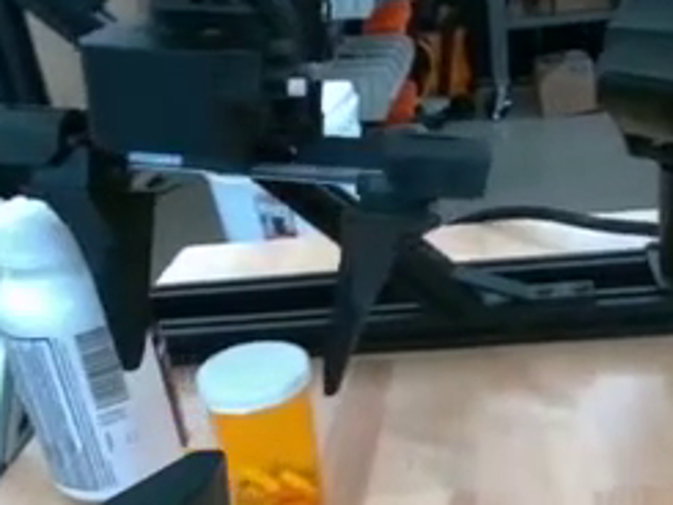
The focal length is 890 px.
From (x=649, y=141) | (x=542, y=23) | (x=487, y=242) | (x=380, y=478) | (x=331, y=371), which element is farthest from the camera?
(x=542, y=23)

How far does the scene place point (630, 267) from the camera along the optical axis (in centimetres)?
48.8

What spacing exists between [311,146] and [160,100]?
6.9 centimetres

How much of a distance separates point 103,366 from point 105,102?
0.130 metres

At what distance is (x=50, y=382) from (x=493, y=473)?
187 mm

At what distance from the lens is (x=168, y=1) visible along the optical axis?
1.007 feet

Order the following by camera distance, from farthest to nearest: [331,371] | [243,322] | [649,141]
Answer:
[243,322] > [649,141] > [331,371]

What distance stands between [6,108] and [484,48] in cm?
384.5

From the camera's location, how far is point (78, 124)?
1.124ft

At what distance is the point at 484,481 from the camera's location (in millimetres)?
364

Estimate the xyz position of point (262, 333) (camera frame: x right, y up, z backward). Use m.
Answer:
(-0.040, -0.046, -0.495)

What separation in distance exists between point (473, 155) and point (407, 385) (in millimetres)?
177

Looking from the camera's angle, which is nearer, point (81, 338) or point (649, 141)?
point (81, 338)

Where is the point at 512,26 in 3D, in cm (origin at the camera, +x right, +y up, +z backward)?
(79.8, 101.3, -406.6)

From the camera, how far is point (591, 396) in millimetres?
412

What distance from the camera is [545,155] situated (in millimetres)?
3302

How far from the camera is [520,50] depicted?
411.6 centimetres

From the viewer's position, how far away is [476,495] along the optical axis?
35.8cm

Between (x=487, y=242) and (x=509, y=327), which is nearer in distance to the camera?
(x=509, y=327)

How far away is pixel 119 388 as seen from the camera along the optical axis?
0.365 meters

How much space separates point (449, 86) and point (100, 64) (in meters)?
3.601

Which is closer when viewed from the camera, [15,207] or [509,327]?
[15,207]

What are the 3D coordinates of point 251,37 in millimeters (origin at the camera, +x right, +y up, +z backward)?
(-26, 68, -291)
